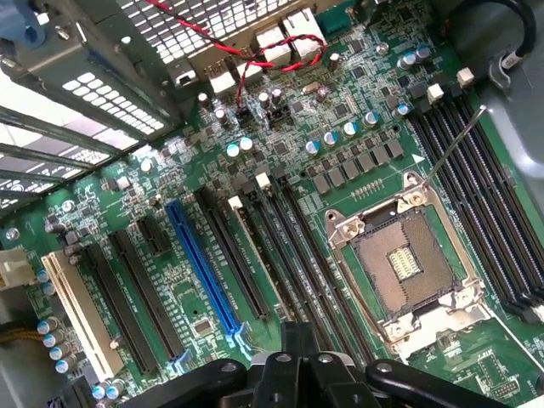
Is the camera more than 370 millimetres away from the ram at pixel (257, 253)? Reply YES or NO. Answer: NO
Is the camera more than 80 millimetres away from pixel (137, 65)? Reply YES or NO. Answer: YES
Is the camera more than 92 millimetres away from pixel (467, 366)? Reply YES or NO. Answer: YES
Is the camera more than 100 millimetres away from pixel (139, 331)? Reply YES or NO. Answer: YES
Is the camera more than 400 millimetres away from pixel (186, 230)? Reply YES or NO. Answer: NO
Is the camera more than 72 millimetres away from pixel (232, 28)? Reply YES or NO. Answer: YES
